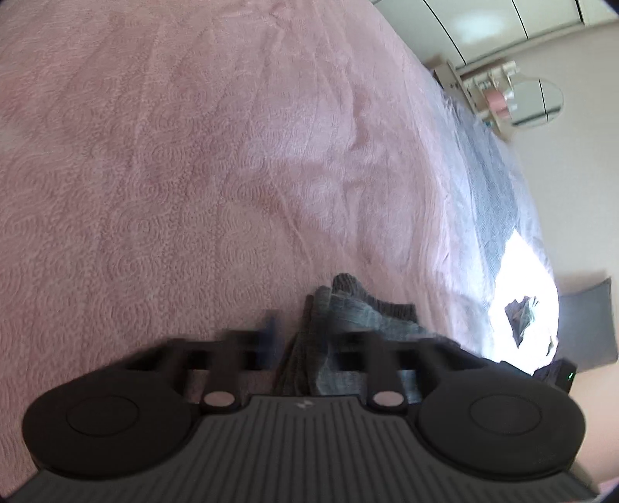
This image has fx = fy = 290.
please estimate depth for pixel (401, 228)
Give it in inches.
Somewhere near 12.9 inches.
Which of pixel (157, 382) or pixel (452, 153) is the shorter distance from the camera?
Pixel (157, 382), by the look of it.
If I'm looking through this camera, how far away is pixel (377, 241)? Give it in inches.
Roughly 10.9 inches from the viewpoint.
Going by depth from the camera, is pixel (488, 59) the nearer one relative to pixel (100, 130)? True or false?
false
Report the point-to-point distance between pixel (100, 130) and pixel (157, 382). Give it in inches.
About 4.9 inches, straight-line.
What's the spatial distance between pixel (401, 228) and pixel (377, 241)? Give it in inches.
I'd say 2.7 inches.
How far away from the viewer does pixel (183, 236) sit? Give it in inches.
5.4 inches from the camera.
